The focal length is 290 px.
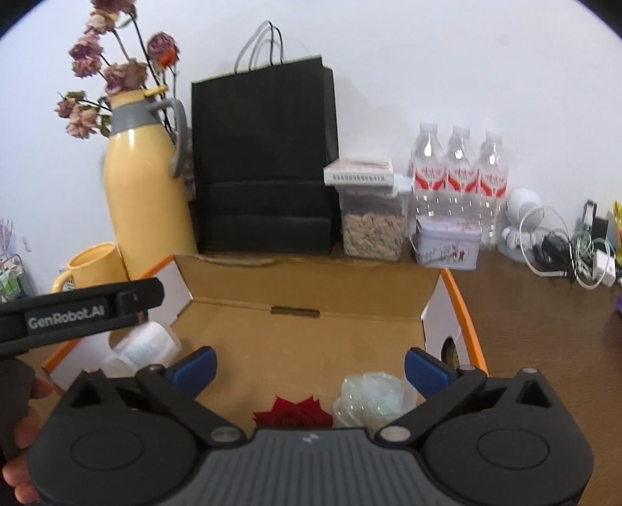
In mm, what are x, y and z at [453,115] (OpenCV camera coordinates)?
(256, -299, 415)

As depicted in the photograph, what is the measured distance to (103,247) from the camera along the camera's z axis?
396mm

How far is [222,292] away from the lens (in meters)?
0.350

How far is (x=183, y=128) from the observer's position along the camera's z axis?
344 mm

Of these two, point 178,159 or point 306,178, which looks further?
point 306,178

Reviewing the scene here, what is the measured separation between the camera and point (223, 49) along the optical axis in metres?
0.433

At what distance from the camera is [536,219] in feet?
1.321

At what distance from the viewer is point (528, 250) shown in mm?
448

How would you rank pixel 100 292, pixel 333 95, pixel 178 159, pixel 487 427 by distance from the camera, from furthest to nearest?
1. pixel 333 95
2. pixel 178 159
3. pixel 100 292
4. pixel 487 427

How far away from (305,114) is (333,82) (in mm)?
99

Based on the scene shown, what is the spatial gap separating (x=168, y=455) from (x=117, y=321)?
0.102 m

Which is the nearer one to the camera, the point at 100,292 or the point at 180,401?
the point at 180,401

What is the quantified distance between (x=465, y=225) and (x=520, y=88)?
0.314 m

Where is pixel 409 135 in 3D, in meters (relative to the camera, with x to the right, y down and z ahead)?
(0.179, -0.264, 0.457)

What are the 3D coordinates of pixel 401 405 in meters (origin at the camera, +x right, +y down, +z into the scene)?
(0.054, 0.075, 0.156)

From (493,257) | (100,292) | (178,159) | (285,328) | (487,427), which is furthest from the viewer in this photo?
(493,257)

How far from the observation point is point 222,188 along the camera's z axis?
47.4 cm

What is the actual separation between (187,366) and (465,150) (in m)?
0.520

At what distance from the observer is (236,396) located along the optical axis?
23.4 cm

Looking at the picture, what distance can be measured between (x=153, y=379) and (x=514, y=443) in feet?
0.323

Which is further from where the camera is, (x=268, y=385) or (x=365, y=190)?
(x=365, y=190)

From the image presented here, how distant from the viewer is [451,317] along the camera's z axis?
0.224 meters

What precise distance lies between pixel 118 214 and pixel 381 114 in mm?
475
